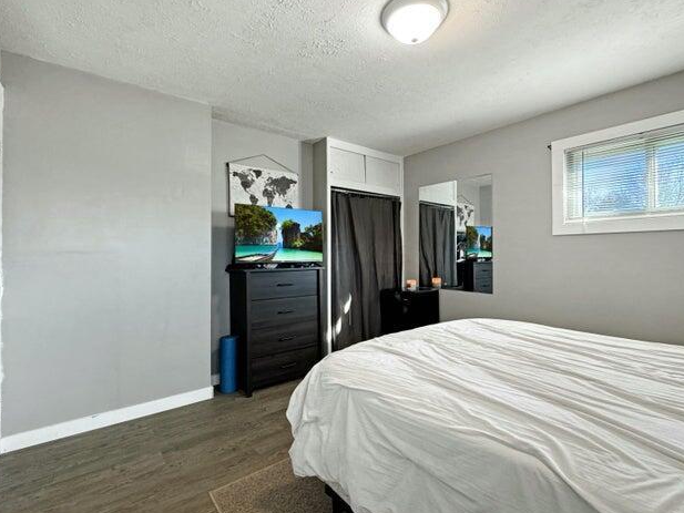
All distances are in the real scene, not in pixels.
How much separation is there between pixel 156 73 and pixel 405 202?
3.04 m

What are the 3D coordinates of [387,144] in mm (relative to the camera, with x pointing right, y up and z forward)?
(538, 1333, 3895)

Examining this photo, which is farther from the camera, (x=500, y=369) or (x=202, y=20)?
(x=202, y=20)

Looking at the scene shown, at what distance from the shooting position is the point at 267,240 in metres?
3.04

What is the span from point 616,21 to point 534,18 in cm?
47

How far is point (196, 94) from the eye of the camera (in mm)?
2639

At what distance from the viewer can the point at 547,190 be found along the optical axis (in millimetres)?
3013

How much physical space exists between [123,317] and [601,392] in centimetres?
283

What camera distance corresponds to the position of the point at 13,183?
81.2 inches

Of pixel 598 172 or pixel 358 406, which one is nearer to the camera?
pixel 358 406

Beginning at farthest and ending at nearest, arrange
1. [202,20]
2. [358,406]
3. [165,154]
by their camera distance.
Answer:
1. [165,154]
2. [202,20]
3. [358,406]

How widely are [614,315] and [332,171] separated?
2906mm

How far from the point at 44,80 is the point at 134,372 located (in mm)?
2114

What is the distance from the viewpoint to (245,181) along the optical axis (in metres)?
3.33

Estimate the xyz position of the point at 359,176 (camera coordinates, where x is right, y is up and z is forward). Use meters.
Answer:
(0.21, 0.97, 3.96)

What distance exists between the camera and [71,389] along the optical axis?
7.35 ft

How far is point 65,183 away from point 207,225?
968 millimetres

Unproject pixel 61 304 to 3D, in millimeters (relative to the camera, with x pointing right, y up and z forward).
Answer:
(-1893, -319, 2214)

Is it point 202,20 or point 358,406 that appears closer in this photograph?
point 358,406

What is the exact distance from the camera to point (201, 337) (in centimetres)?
278

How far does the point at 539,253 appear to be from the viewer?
3.07 meters

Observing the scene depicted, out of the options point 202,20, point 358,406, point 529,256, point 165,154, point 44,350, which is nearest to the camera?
point 358,406

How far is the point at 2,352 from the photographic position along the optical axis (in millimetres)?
2029
